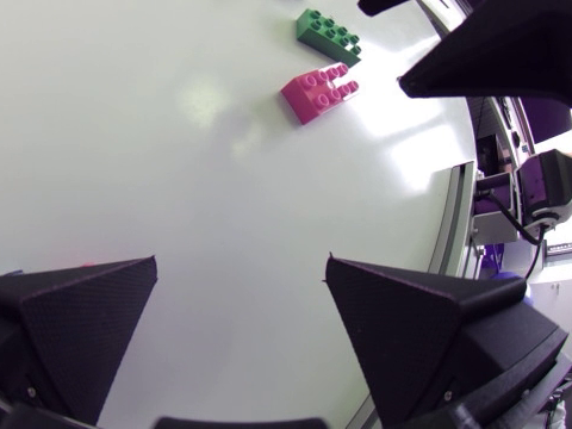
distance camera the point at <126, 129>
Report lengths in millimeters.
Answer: 123 mm
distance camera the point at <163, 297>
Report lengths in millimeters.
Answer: 126 mm
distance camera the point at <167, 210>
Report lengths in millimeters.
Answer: 133 mm
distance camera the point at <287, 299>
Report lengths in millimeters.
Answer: 167 mm
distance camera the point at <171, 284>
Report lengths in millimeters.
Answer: 129 mm
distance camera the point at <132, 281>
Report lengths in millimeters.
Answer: 83 mm
